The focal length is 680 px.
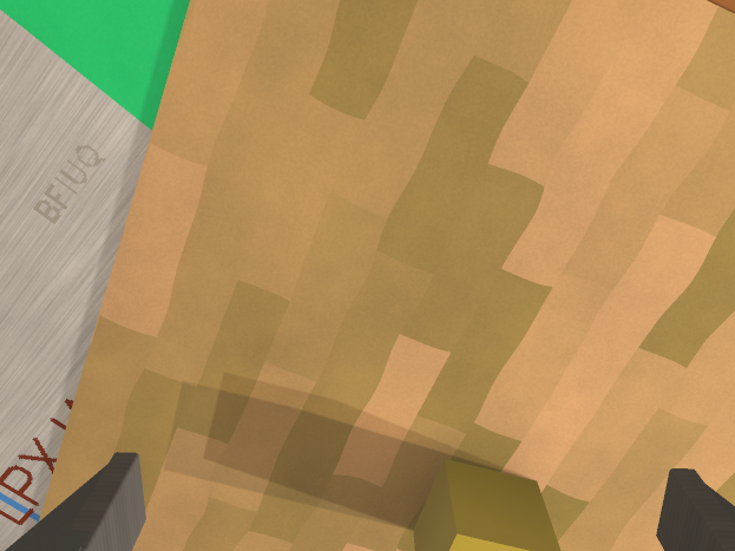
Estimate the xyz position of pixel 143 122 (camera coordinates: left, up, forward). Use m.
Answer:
(0.064, 0.044, 0.192)

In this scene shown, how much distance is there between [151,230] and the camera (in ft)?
0.667

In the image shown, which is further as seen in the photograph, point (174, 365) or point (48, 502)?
point (48, 502)

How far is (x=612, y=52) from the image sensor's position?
0.184m

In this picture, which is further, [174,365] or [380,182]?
[174,365]

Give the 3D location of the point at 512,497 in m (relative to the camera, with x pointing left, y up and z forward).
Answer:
(-0.049, -0.075, 0.231)

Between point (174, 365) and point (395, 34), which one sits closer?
point (395, 34)

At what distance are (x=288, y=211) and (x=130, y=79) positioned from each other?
57mm

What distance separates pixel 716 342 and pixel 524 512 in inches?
3.25

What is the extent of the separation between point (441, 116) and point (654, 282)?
85 millimetres

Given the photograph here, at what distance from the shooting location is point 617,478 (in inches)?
9.59

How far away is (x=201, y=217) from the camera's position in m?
0.202

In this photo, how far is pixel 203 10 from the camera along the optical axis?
0.178 meters

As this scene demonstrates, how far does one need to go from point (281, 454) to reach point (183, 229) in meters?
0.088

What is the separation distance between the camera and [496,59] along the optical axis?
0.604ft

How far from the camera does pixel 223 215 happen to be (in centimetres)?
20.2

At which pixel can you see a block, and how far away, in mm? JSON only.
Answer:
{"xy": [484, 516], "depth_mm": 219}

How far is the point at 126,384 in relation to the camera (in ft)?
0.740
